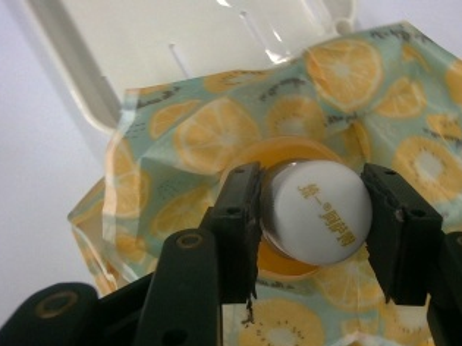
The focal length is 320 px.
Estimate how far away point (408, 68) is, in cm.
21.7
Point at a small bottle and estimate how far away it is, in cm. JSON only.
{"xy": [319, 213], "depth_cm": 9.0}
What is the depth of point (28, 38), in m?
0.230
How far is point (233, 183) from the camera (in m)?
0.092
